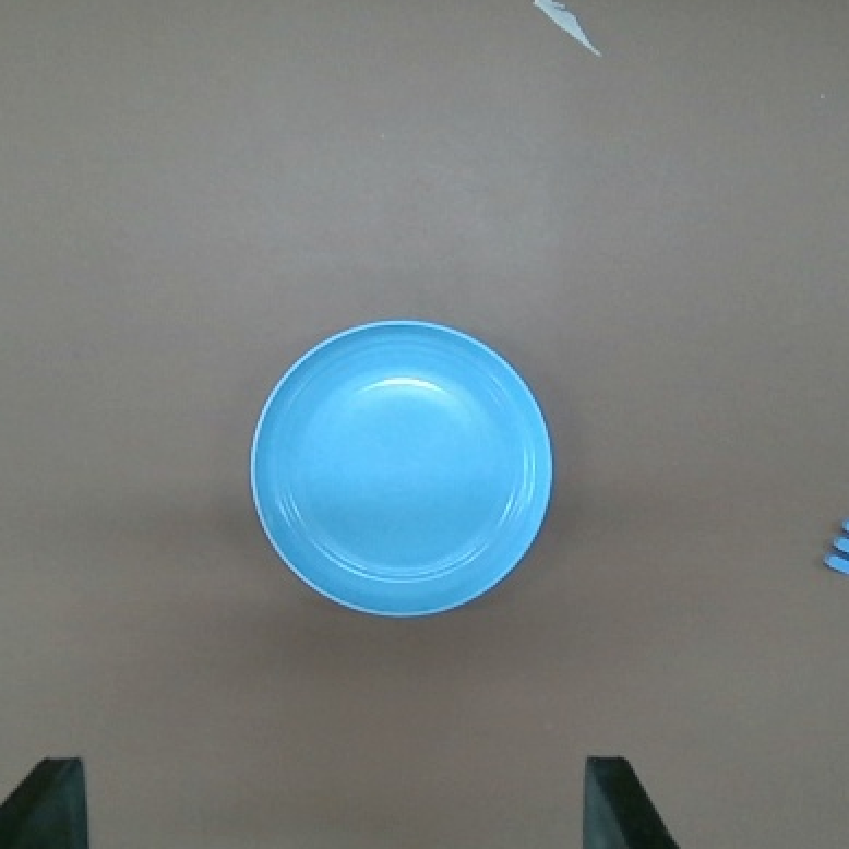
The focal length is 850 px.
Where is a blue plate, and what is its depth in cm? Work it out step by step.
Position in the image: (400, 441)
Edge pixels: (252, 468), (551, 468)
Apparent span = 551 - 252 = 299 px
Real span ≈ 19.7 cm
Distance = focal length × real span / apparent span = 850 × 19.7 / 299 = 56.0 cm
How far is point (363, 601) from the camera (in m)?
0.57
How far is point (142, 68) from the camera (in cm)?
54.4
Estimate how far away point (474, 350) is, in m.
0.55
